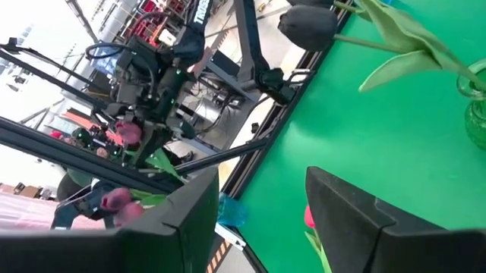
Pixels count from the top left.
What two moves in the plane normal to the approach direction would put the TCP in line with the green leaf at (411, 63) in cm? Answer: right: 12.4 cm; up: 4.0 cm
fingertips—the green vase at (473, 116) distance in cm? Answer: 29.5 cm
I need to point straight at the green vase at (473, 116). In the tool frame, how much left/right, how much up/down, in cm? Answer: right: 24.4 cm; down: 2.1 cm
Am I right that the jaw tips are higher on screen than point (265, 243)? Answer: yes
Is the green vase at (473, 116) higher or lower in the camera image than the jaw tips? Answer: higher
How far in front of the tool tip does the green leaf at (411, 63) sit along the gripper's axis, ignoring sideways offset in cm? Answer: 10.7 cm
